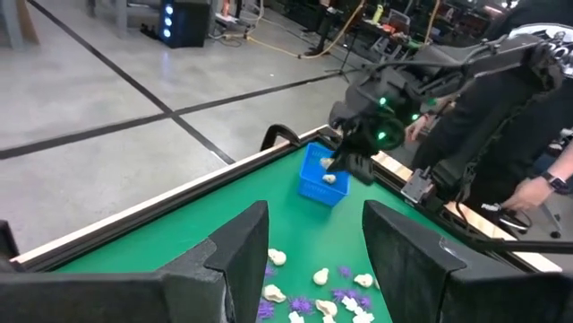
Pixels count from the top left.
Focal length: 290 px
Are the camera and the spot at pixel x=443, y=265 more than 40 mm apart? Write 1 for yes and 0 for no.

1

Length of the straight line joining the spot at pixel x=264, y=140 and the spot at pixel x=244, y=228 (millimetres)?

The actual distance between the spot at pixel x=264, y=140 and the spot at pixel x=244, y=228 is close to 741 mm.

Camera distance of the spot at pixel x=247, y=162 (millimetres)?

The spot at pixel x=247, y=162 has a depth from the camera of 672 mm.

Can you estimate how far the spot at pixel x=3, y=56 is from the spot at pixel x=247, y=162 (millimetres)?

The spot at pixel x=3, y=56 lies at a distance from the spot at pixel x=247, y=162 of about 2495 mm.

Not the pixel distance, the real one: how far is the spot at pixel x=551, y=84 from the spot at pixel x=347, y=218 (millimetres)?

Going straight from the spot at pixel x=551, y=84 to the spot at pixel x=347, y=218 covers 457 mm.

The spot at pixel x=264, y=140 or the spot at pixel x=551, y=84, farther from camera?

Between the spot at pixel x=264, y=140 and the spot at pixel x=551, y=84, the object deeper in the scene is the spot at pixel x=264, y=140.

